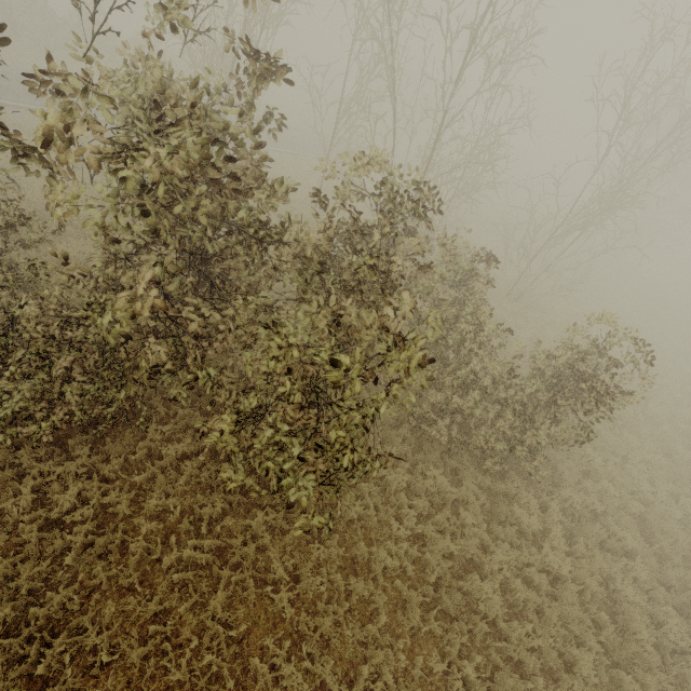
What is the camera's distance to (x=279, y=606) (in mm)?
6258

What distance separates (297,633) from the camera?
6141mm

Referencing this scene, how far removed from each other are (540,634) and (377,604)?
136 inches

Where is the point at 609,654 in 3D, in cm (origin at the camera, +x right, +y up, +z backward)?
(559, -655, -732)

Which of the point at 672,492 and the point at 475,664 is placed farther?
the point at 672,492

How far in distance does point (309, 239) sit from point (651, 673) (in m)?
10.9

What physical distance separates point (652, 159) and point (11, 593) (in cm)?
2274

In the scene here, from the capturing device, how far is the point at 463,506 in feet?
29.1

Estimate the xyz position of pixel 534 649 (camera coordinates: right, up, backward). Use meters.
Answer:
(3.88, -6.22, -7.07)

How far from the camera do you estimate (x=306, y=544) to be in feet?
23.6

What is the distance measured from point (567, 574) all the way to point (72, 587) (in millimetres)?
9882

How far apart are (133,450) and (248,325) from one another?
402 centimetres

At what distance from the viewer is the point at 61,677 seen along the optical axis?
16.4 feet

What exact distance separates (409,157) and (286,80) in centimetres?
3435

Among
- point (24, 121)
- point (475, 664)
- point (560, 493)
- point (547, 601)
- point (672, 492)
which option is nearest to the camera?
point (475, 664)

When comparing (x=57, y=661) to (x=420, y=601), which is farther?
(x=420, y=601)

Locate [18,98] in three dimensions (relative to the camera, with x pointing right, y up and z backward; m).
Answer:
(-16.54, 12.50, -17.50)

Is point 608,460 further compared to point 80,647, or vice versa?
point 608,460

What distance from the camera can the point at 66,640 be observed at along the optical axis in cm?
508

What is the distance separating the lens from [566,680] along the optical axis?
6723 mm

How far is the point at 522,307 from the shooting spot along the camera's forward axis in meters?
17.0

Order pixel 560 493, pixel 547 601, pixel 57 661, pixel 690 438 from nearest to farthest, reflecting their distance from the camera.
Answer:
pixel 57 661 < pixel 547 601 < pixel 560 493 < pixel 690 438

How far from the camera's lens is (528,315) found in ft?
55.5
